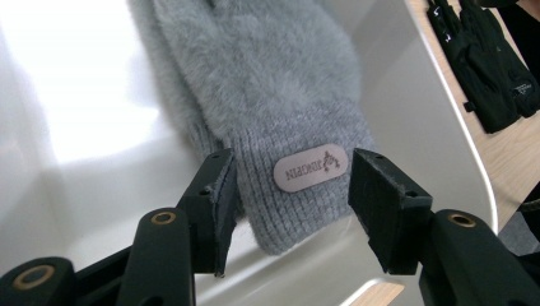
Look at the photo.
Prompt: Is the small oval label less than 7 inches away from where the picture was taken? Return a boolean.
Response: True

Prompt: Judging from the image, how far is the surface at <385, 239> from the surface at <354, 33>? Answer in inches.
Response: About 6.0 inches

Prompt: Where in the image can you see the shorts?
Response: No shorts in this image

Prompt: Give me the depth of the surface at <199, 142>. Answer in inches.
Response: About 6.3 inches

